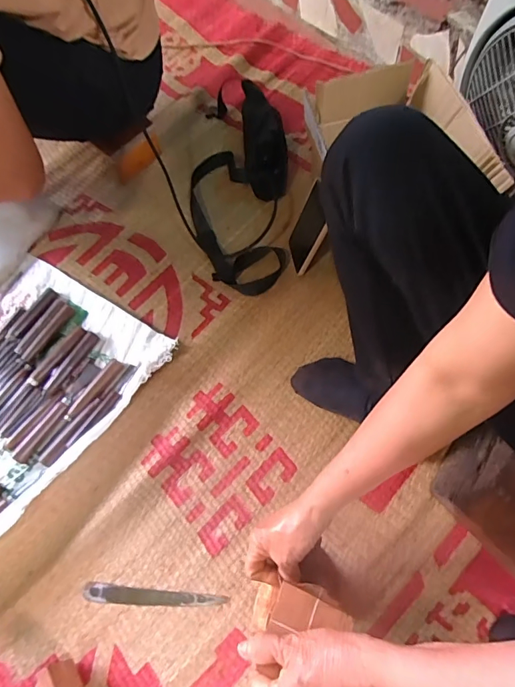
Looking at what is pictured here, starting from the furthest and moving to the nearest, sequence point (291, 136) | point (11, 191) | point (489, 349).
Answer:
point (291, 136) > point (11, 191) > point (489, 349)

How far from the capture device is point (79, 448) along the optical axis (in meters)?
0.639

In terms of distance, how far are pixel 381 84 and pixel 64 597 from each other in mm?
826

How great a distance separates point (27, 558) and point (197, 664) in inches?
10.68

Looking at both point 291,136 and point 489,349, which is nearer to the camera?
point 489,349

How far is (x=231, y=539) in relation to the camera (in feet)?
2.025

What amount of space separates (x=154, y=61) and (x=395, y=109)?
47.8 cm

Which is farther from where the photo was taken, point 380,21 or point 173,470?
point 380,21

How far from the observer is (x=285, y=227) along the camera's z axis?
76.4cm

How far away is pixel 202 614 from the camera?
590 mm

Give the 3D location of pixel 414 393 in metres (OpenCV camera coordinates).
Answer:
(0.143, 0.045, 0.388)

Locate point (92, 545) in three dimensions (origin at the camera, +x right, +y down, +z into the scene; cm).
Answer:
(-22.4, 27.7, 62.4)

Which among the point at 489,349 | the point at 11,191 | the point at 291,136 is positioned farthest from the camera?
the point at 291,136

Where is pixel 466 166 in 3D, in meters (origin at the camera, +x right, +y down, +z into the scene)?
(0.191, -0.161, 0.385)

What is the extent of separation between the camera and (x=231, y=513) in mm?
631

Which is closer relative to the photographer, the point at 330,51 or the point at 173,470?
the point at 173,470

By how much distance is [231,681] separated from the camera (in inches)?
22.04

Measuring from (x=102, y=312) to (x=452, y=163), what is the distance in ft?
1.886

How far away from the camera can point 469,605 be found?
547mm

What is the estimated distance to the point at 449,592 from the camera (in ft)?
1.830

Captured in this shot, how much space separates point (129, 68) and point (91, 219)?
10.75 inches

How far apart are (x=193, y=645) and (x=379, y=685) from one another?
0.305 meters

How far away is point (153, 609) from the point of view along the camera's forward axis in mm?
600
